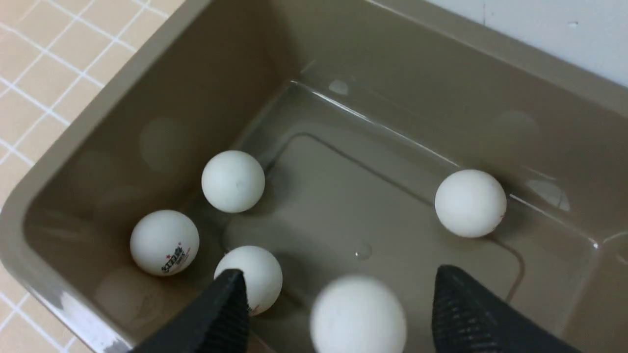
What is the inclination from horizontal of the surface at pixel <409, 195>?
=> Roughly 0°
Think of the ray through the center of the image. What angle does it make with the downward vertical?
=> Roughly 24°
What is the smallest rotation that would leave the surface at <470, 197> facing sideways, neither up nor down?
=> Roughly 63°
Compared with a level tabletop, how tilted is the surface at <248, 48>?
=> Roughly 79°
